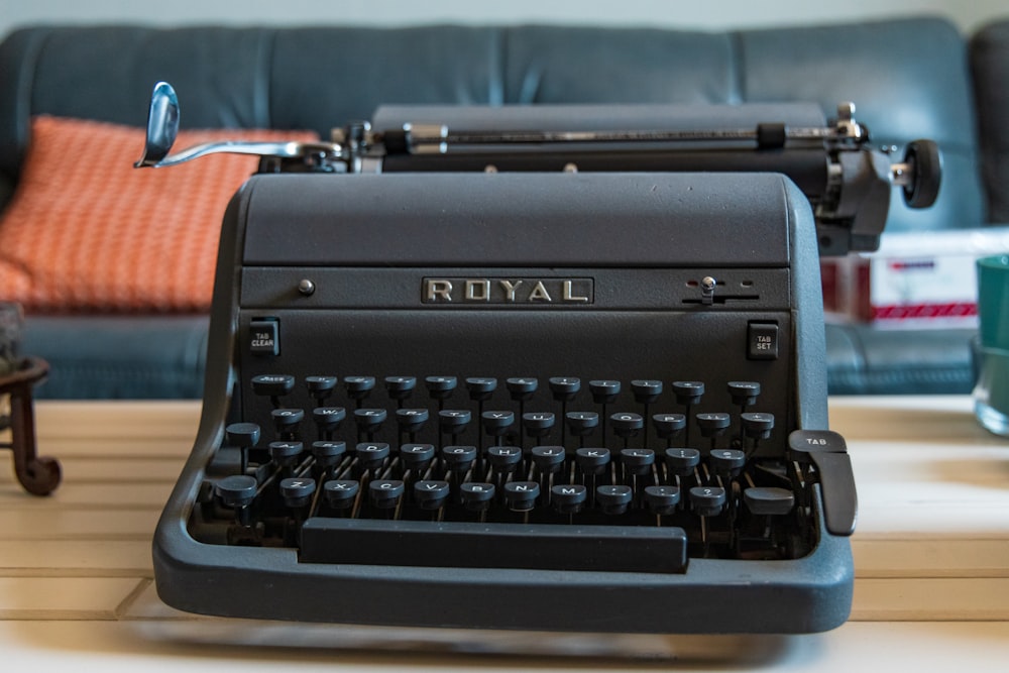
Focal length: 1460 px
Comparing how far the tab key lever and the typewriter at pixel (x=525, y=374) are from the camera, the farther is the typewriter.
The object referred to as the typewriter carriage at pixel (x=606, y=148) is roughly 44.7 centimetres long.
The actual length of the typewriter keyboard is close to 26.4 centimetres.
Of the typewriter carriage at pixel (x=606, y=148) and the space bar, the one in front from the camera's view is the space bar.
